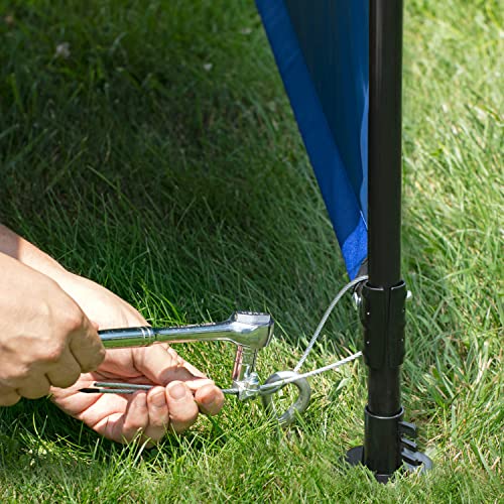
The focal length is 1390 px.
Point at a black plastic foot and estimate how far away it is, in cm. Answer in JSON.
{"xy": [406, 466], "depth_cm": 113.5}
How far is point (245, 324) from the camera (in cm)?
112.5
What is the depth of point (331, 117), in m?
1.284
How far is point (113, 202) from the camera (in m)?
1.555
